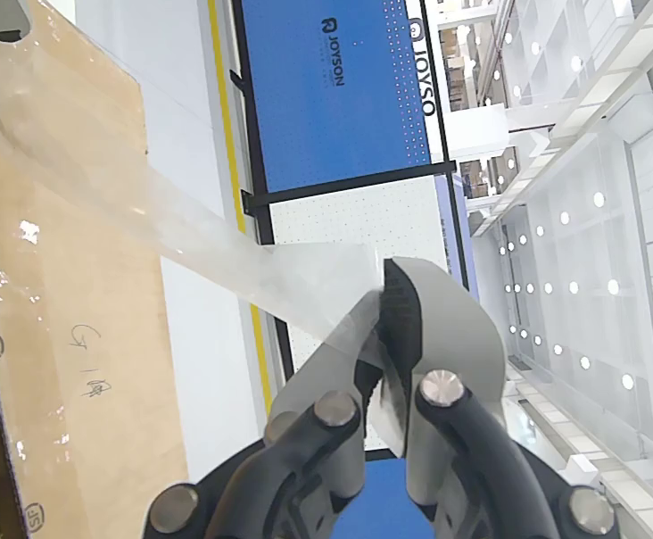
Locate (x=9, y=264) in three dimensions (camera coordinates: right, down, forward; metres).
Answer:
(-0.115, 0.000, 0.173)

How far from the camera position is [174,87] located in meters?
1.921

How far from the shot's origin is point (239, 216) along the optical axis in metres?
2.350

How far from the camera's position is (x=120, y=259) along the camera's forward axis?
0.240m

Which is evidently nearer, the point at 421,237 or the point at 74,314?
the point at 74,314

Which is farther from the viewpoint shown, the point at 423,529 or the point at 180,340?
the point at 423,529

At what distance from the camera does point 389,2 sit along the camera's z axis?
2.378 meters

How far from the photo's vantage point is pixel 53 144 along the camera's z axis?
20.2 centimetres

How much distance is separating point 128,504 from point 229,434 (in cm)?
184.6

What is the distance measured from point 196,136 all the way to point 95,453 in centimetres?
202.6

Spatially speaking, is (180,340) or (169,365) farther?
(180,340)

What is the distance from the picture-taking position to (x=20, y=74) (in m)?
0.192

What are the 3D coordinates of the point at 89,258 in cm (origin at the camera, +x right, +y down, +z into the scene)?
(-10.9, -0.2, 21.6)

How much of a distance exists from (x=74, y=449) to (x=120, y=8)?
187.8 cm

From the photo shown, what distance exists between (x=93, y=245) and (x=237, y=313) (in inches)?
78.27

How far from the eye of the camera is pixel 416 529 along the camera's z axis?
2.272 meters

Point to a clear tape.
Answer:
(201,225)

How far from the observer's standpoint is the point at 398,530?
229.4 cm
